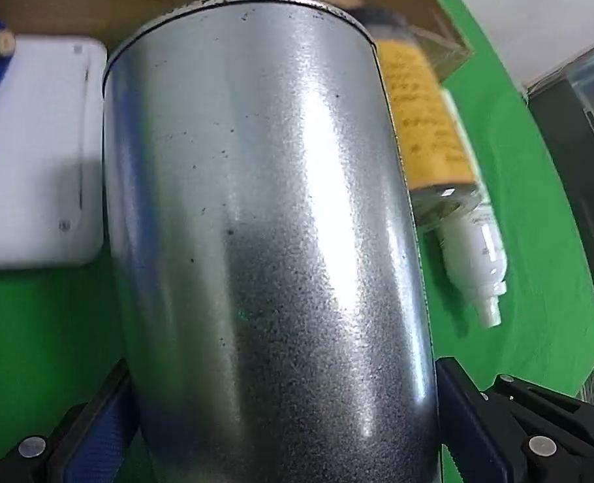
Camera distance of the green bench at x=14, y=316?
(1) 18 cm
(2) 11 cm
(2) 11 cm

Please tell me the depth of the metal can at x=268, y=257 as seen from the camera.
(1) 4 cm
(2) 16 cm
(3) 2 cm
(4) 8 cm
(4) 8 cm

Please tell me the depth of the spot at x=406, y=104 as seen from the camera.
(1) 16 cm
(2) 11 cm
(1) 16 cm

